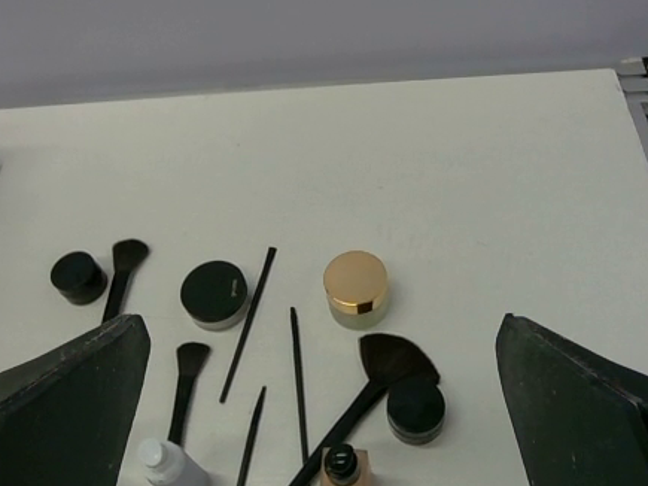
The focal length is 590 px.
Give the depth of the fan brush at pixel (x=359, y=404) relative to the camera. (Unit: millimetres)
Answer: 480
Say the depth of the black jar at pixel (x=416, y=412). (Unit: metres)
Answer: 0.449
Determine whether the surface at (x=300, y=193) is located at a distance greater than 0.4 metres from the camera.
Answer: Yes.
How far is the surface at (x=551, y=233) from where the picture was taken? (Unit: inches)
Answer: 22.1
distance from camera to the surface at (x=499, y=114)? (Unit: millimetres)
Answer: 657
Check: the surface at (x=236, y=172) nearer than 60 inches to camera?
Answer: Yes.
